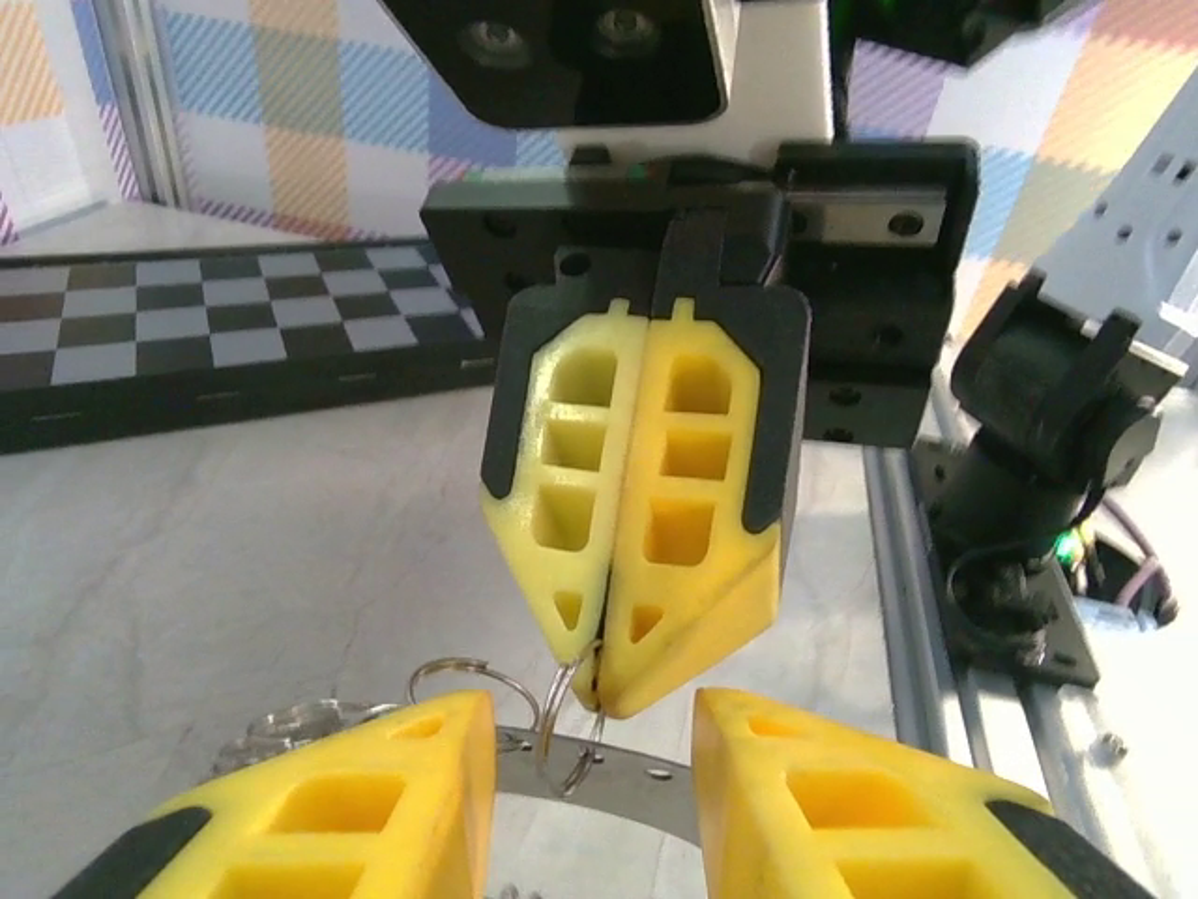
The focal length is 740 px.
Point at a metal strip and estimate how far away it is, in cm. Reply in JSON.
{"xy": [156, 135], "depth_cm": 73.4}
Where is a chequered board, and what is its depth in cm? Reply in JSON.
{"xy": [115, 319], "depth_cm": 44.8}
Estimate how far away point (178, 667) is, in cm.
30.5
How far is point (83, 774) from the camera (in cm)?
26.4
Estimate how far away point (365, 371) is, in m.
0.462
